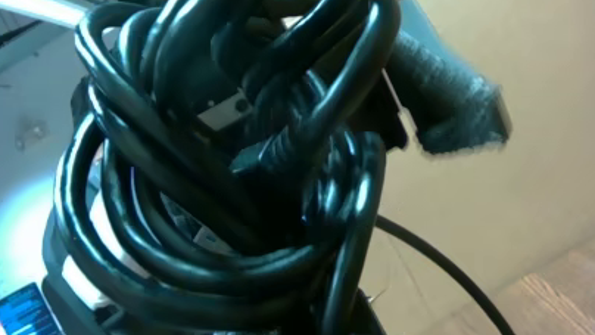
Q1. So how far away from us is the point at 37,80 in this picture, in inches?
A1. Around 161.1 in

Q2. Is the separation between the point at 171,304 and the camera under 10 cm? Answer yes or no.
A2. Yes

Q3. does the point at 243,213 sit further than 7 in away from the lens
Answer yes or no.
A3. No

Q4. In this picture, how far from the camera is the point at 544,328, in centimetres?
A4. Around 79.6 cm

